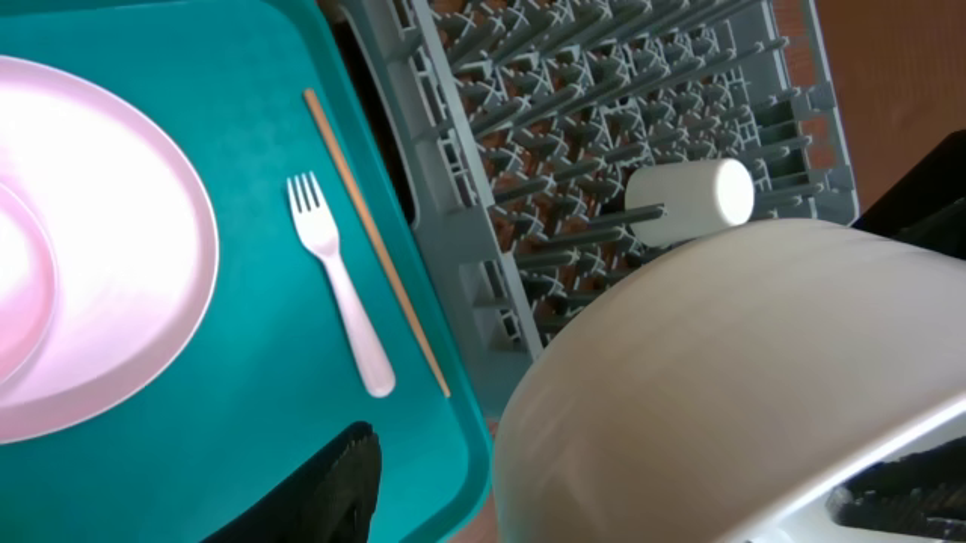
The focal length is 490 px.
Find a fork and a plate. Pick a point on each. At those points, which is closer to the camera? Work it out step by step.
Fork: pixel (313, 219), depth ~ 32.4 cm
Plate: pixel (95, 166), depth ~ 26.4 cm
Comparison: 26.4 < 32.4
Closer: plate
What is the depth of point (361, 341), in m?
0.335
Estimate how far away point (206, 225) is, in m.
0.282
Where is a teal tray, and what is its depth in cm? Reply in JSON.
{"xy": [145, 475], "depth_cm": 27.4}
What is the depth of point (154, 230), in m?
0.277
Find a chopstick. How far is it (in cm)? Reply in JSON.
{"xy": [310, 97], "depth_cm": 32.9}
